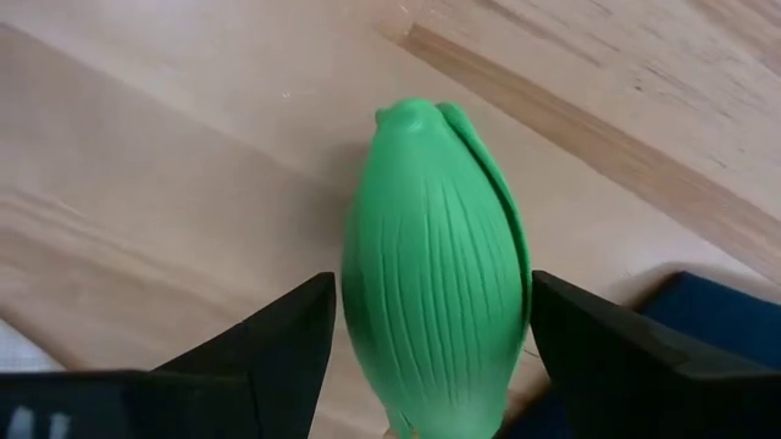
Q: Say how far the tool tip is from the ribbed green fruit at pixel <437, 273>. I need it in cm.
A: around 2.4 centimeters
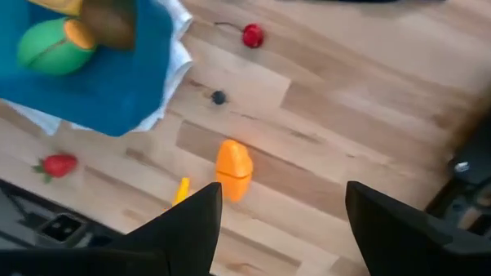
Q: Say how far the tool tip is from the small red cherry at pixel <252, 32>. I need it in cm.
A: around 19.4 centimeters
